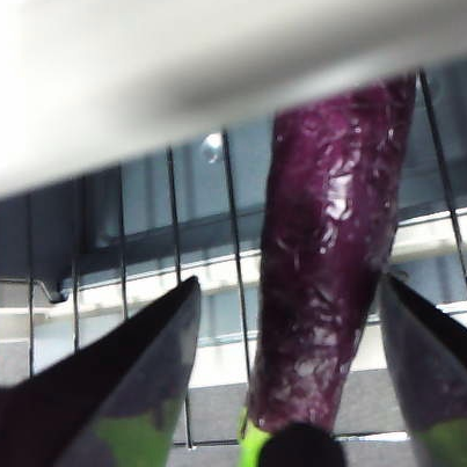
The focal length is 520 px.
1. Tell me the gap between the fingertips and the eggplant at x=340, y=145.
1.7in
